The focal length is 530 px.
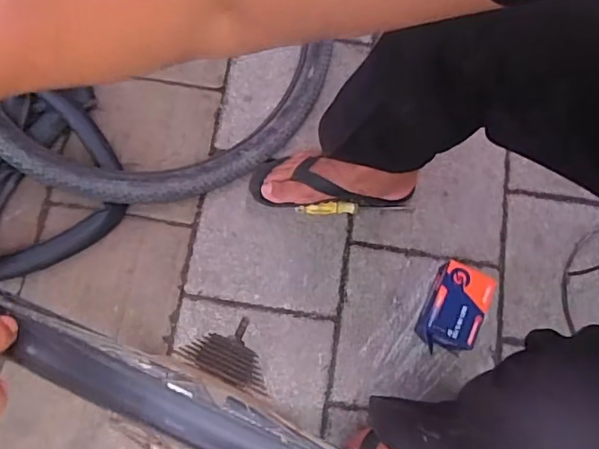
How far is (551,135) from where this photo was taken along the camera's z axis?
46.6 cm

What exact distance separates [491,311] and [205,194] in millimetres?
489

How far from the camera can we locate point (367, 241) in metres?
0.86

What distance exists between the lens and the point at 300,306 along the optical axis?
2.709 ft

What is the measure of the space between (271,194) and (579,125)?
46.3cm

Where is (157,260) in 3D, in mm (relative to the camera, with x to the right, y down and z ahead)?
(-230, 58, 844)

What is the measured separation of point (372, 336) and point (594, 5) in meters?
0.56

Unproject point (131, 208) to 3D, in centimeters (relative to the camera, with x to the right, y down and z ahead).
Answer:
(-27.1, -2.6, 84.2)

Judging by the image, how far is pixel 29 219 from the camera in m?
0.86

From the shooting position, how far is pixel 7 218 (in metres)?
0.85

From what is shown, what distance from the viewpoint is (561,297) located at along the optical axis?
0.84 metres

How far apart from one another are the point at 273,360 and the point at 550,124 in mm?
515

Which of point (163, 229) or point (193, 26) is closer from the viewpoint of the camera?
point (193, 26)

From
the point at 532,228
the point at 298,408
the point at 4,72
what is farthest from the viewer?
the point at 532,228

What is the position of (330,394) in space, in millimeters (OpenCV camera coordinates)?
(46, 256, 791)

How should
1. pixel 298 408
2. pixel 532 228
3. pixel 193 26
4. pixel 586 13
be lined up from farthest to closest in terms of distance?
1. pixel 532 228
2. pixel 298 408
3. pixel 586 13
4. pixel 193 26

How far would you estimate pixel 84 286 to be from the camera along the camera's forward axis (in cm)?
83.9

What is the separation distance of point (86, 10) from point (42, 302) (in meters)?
0.67

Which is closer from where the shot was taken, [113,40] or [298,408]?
[113,40]

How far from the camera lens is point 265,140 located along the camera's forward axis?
844mm

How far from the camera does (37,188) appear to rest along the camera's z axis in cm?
84.3

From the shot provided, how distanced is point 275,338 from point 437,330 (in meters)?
0.24

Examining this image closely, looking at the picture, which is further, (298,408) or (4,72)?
(298,408)
